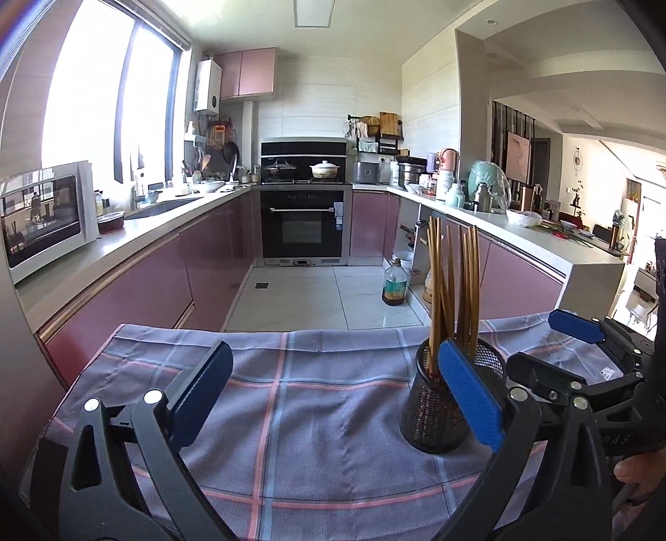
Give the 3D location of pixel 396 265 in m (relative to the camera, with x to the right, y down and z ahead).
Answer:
(0.434, -0.023, 1.779)

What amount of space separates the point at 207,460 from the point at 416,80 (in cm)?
287.8

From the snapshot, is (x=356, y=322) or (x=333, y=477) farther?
(x=356, y=322)

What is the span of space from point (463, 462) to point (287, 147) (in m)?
2.717

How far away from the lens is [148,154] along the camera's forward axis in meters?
1.441

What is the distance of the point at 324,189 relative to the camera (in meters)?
2.204

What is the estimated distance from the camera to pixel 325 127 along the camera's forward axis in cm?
245.7

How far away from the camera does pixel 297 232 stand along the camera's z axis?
7.680 feet

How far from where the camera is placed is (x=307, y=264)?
2478mm

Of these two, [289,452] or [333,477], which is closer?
[333,477]

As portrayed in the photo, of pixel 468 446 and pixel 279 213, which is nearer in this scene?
pixel 468 446

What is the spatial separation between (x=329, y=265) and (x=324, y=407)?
88.58 inches

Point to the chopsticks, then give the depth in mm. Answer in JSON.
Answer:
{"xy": [466, 283], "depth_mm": 221}

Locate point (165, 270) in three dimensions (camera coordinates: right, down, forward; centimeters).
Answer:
(-59.1, 0.5, 75.2)

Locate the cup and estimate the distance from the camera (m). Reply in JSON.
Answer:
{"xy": [437, 412], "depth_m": 0.179}

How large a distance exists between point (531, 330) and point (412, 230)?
1.555 meters

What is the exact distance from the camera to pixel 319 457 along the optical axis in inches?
7.66

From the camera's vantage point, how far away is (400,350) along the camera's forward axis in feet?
1.118

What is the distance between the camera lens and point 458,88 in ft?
4.421
